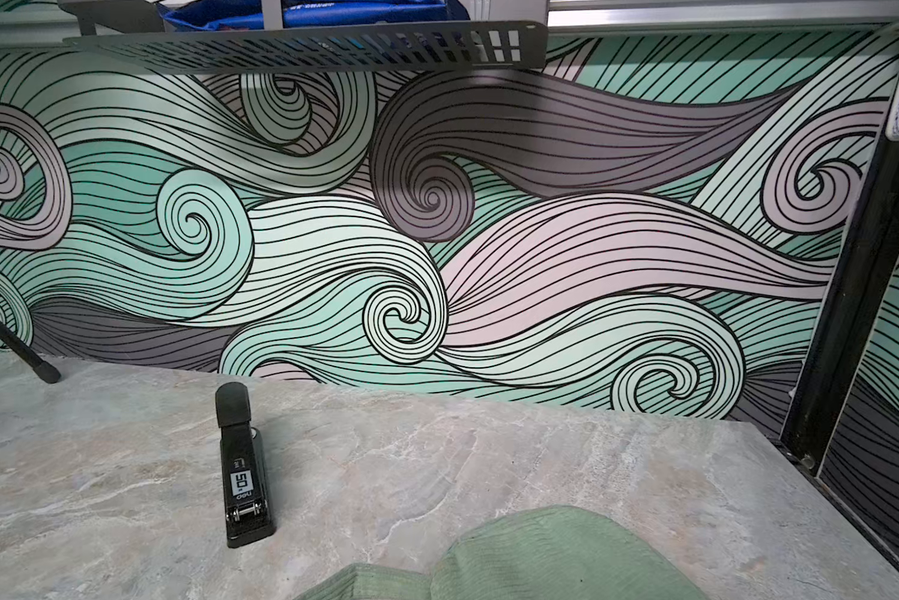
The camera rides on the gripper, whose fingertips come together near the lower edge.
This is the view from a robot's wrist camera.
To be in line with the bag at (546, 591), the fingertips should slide 0.06 metres right.
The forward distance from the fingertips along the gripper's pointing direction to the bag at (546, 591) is 0.10 metres.
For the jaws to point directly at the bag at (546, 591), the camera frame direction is down.
